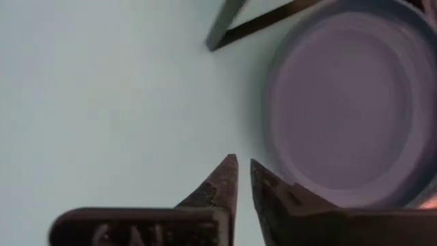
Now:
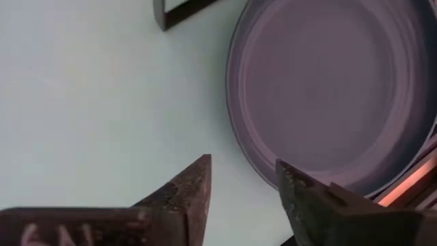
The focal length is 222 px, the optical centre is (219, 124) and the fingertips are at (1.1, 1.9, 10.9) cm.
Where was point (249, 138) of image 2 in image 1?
[276, 151]
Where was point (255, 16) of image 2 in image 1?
[293, 46]
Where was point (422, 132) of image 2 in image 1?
[432, 166]
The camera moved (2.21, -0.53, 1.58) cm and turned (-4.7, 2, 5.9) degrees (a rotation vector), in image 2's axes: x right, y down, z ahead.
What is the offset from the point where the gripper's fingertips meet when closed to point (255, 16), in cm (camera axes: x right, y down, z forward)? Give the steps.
Match in image 1: (293, 46)
Lens distortion: small
Corrected for the turn = (293, 46) rotated by (4.7, -2, -5.9) degrees = (277, 19)
Parallax in x = 277 - 255 = 22 px
Pixels from centre = 277 - 219 = 58 px
Depth = (focal length * move right - pixels from centre * move ahead) / parallax = (222 * 2.21 - 58 * 1.58) / 22 = (490.62 - 91.64) / 22 = 398.98 / 22 = 18.1 cm
Right of the camera = (x - centre x) * depth / focal length = (255 - 219) * 18.1 / 222 = 2.9 cm
Down from the camera = (y - centre y) * depth / focal length = (16 - 124) * 18.1 / 222 = -8.8 cm
From the fingertips = (right, down, depth) - fingertips = (2.9, -8.8, 18.1) - (1.1, 1.9, 10.9) = (1.8, -10.7, 7.2) cm
Between the fingers? no
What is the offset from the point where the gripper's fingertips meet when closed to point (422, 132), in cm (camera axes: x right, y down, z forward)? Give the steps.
Match in image 1: (432, 166)
Lens distortion: small
Corrected for the turn = (432, 166) rotated by (4.7, -2, -5.9) degrees = (418, 126)
Parallax in y = 126 - 132 = -6 px, too small to triangulate
Depth by eye ~ 21.4 cm
Right of the camera ~ 19.8 cm
Down from the camera ~ 0.9 cm
From the fingertips = (right, down, depth) - fingertips = (19.8, 0.9, 21.4) - (1.1, 1.9, 10.9) = (18.7, -1.0, 10.5) cm
Between the fingers? no
